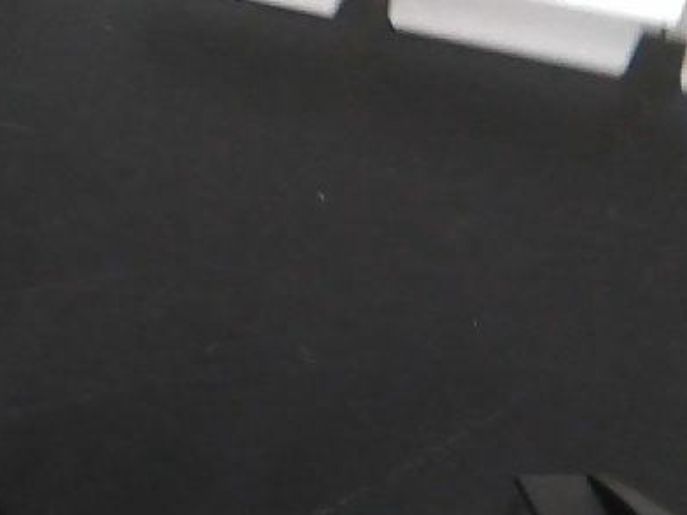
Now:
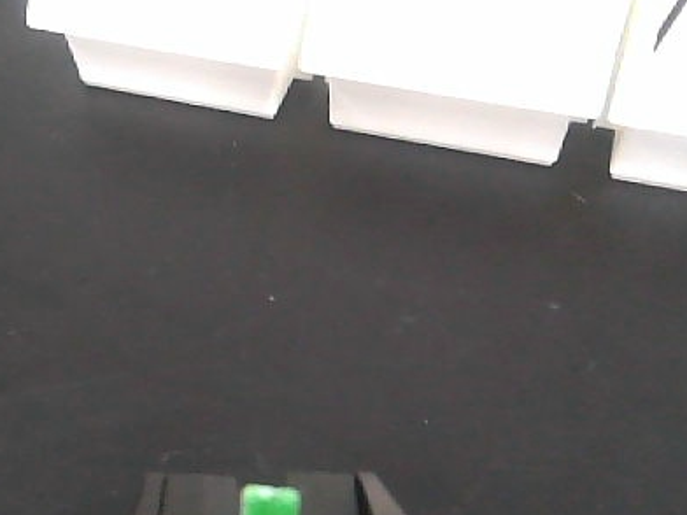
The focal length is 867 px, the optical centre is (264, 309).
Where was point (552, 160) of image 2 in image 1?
[621, 73]
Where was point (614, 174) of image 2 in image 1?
[684, 87]
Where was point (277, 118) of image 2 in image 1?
[336, 17]
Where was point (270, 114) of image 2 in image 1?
[329, 13]
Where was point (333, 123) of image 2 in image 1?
[394, 24]
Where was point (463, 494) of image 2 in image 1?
[509, 400]
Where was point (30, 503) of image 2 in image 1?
[76, 387]
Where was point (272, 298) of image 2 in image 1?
[323, 199]
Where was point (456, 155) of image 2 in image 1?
[521, 60]
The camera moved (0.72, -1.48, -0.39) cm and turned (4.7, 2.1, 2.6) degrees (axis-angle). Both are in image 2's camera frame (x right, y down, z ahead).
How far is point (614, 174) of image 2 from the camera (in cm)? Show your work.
Same point in image 1: (684, 87)
Lens distortion: too large to triangulate
Depth by eye: about 47.6 cm
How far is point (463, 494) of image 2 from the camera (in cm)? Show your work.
Same point in image 1: (509, 400)
Lens distortion: small
Corrected for the turn = (509, 400) rotated by (-4.7, -2.1, -2.6) degrees = (483, 461)
Shift in y = 461 - 494 = -33 px
Pixels from centre = 461 - 309 = 152 px
Depth = (focal length * move down - pixels from centre * move ahead) / shift = (867 * (-1.48) - 152 * (-0.39)) / (-33) = (-1283.16 - (-59.28)) / (-33) = -1223.88 / (-33) = 37.1 cm
